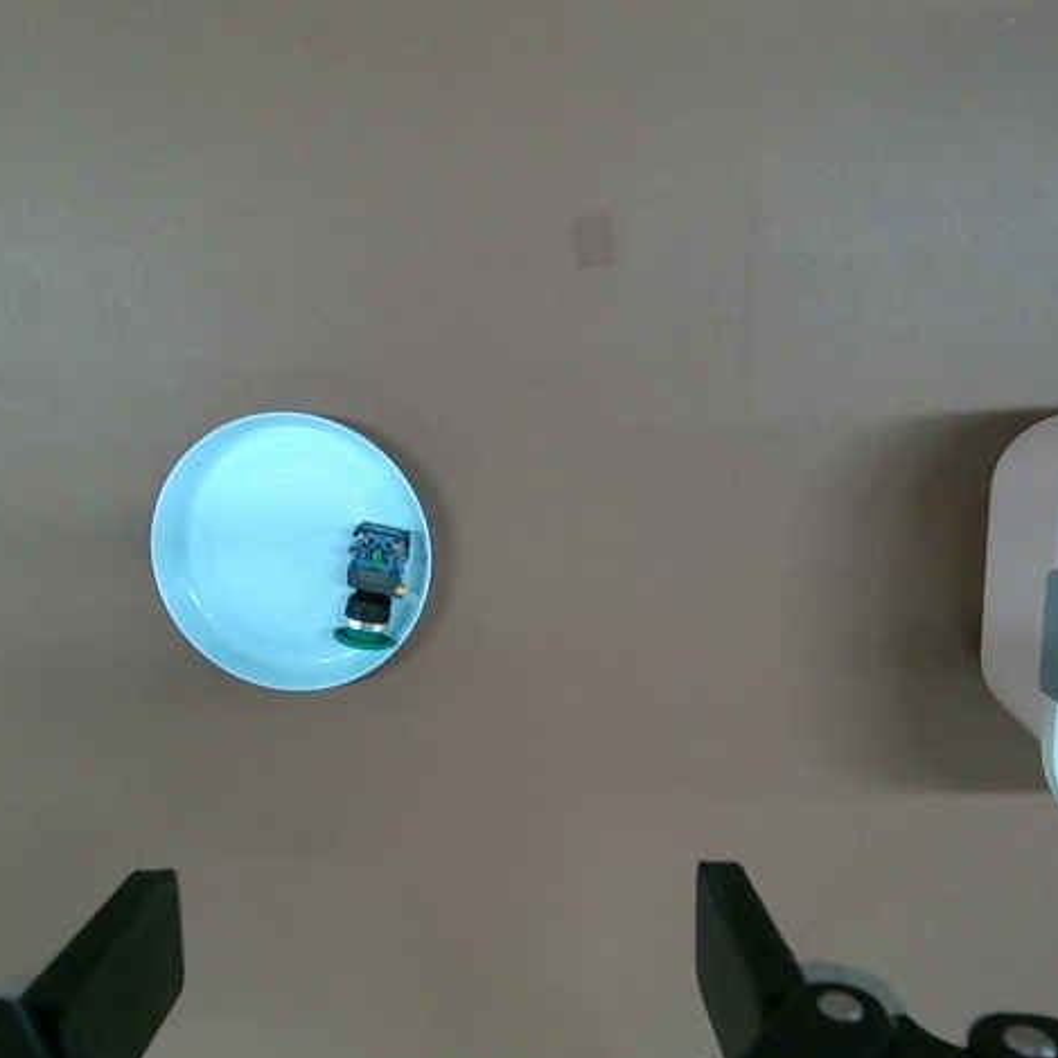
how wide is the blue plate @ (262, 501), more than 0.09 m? Yes
